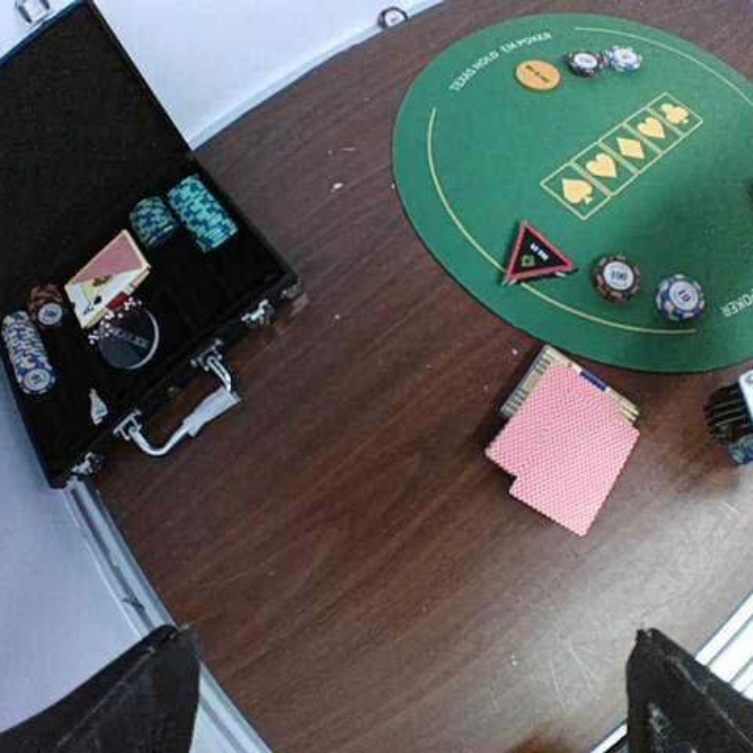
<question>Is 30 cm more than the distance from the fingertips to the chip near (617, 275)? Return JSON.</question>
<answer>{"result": false}</answer>
